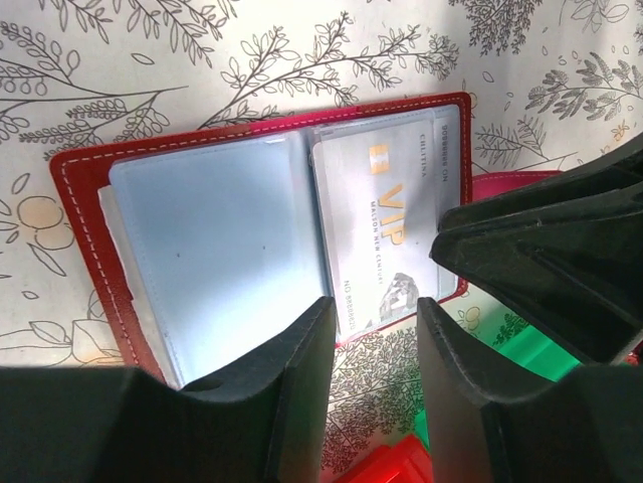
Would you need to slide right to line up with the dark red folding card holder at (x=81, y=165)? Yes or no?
no
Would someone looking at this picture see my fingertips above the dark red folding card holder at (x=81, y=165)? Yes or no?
No.
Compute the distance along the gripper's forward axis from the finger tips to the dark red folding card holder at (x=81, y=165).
0.7in or so.
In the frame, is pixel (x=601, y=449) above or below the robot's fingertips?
In the frame, pixel (x=601, y=449) is below the robot's fingertips.
